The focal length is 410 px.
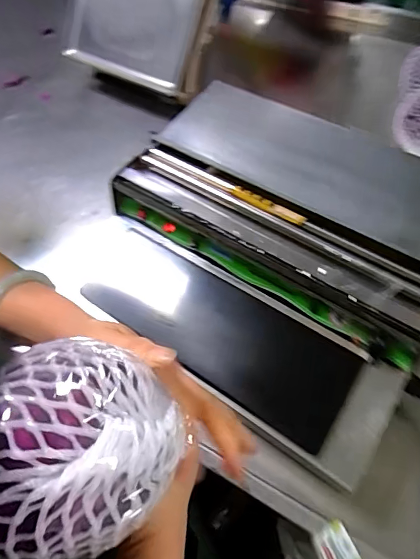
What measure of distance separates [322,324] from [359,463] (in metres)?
0.16

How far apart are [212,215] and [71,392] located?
0.40 m

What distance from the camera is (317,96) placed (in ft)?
3.11

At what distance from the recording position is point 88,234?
2.646ft

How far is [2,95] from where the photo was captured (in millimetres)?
1020

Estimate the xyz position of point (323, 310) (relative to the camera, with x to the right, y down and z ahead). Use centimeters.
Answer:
(15.0, 4.0, 53.3)

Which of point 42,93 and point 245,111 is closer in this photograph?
point 245,111

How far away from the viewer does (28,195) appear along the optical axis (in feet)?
2.81

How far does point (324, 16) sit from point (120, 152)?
2.152 ft

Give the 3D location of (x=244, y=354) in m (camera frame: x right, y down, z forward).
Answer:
(0.049, 0.102, 0.581)

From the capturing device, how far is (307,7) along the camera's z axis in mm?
963

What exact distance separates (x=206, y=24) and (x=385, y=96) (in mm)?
430

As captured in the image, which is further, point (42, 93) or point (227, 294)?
point (42, 93)

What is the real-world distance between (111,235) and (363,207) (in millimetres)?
468

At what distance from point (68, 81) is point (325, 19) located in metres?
0.66

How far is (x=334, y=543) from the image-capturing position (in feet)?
1.63

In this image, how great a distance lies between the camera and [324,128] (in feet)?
1.94

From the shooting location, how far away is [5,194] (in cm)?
86.6

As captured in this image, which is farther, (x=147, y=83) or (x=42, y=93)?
(x=42, y=93)

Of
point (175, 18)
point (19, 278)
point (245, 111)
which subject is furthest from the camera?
point (175, 18)

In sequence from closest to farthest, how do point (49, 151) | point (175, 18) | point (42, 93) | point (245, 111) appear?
point (245, 111) → point (175, 18) → point (49, 151) → point (42, 93)

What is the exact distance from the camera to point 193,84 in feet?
2.73

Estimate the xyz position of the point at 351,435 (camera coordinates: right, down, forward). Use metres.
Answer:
(0.165, 0.179, 0.482)
